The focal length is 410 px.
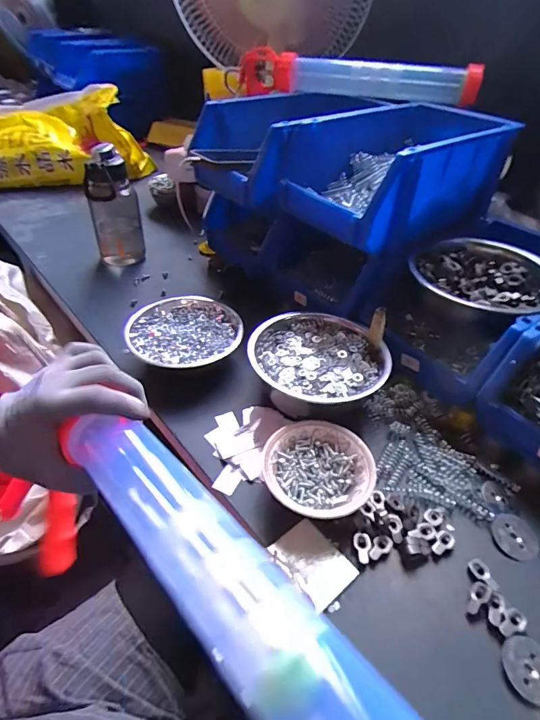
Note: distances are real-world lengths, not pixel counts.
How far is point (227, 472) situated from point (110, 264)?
0.559 meters

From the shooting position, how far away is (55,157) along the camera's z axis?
1.075 metres

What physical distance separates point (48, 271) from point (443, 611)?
35.29 inches

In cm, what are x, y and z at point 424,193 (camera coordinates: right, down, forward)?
(22.1, -23.7, 57.9)

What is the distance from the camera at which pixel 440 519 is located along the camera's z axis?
1.461ft

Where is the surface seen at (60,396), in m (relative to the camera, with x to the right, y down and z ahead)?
(-0.161, 0.028, 0.312)

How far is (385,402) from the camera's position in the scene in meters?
0.564

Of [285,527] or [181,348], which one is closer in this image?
[285,527]

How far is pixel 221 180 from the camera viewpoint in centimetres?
66.8

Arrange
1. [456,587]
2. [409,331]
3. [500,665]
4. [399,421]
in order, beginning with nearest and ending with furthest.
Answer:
[500,665] < [456,587] < [399,421] < [409,331]

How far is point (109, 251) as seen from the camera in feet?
2.832

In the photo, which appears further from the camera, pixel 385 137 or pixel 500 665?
pixel 385 137

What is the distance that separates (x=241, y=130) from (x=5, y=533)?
2.662 ft

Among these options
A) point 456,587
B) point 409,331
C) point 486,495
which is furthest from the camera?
point 409,331

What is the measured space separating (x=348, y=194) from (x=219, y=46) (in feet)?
1.769

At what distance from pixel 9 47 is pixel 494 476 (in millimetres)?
2493

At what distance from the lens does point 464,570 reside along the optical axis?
40.6 centimetres

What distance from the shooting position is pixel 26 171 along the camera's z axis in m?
1.072

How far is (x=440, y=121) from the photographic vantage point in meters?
0.712

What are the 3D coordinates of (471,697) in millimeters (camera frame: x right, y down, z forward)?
(167, 279, 335)

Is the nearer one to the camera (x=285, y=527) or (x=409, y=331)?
(x=285, y=527)

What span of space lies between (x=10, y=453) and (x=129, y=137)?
1064 mm

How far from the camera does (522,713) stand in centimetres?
32.6
